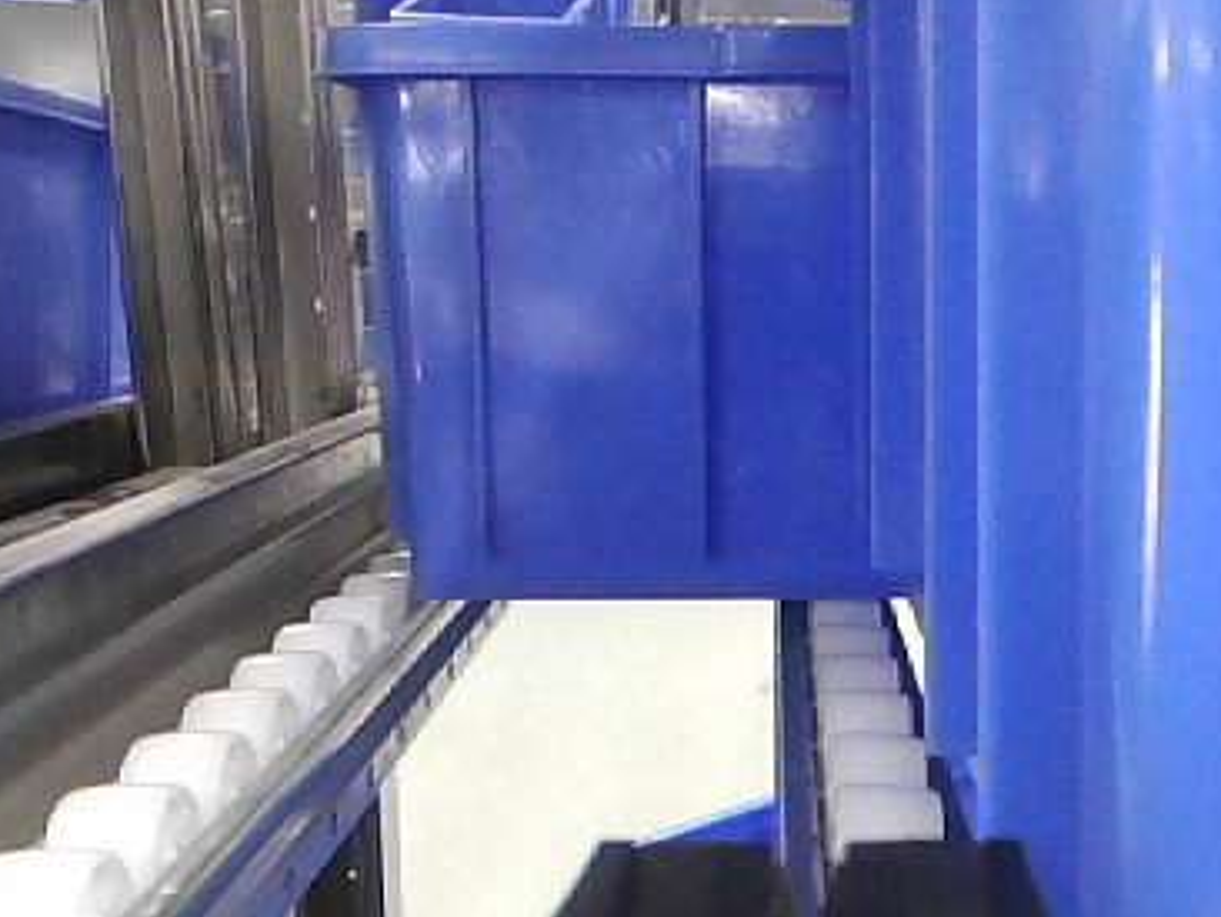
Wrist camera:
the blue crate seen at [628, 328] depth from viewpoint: 20 inches
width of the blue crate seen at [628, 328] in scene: 6 inches
